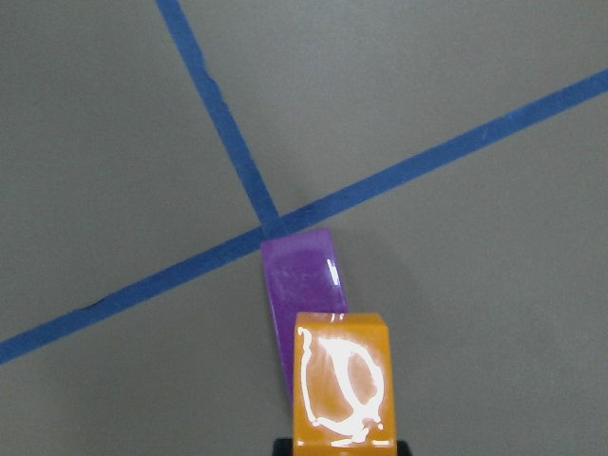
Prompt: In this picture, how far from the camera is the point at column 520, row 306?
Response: The depth is 20.7 cm.

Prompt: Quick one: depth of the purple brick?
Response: Its depth is about 18.6 cm.

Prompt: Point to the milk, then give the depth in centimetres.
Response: I can't find the milk in this picture.

